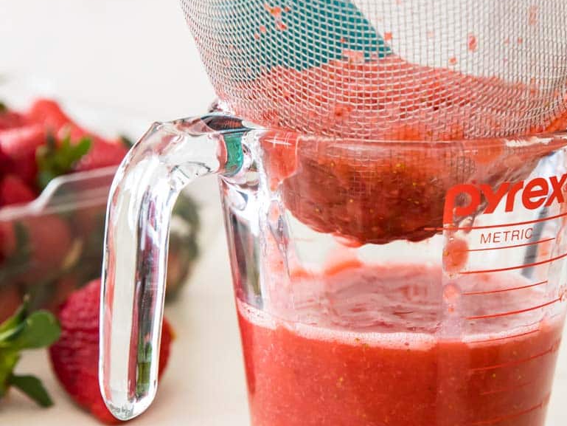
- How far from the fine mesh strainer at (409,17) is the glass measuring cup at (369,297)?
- 9.4 cm
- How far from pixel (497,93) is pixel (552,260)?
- 6.3 cm
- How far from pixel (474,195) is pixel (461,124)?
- 2.3 cm
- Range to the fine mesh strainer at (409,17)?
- 64.9 cm
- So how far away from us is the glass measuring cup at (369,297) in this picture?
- 68.3 cm
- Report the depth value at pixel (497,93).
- 66.4 cm
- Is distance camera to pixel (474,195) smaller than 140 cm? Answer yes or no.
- yes
